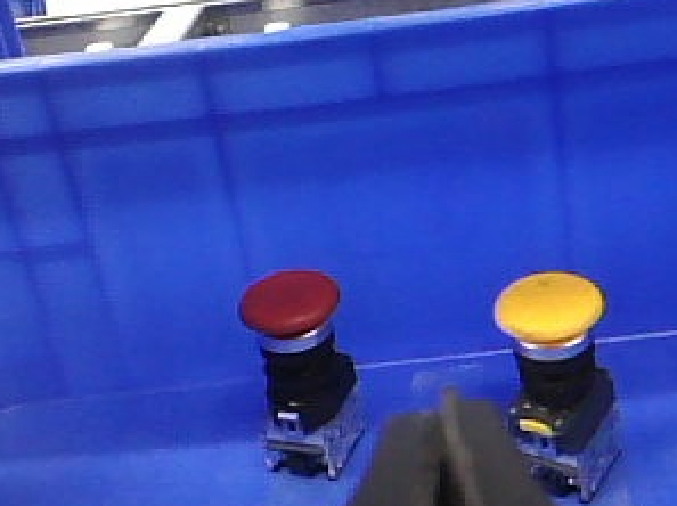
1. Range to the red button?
It's about 42.5 centimeters away.
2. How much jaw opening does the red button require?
The red button: about 3.8 centimeters.
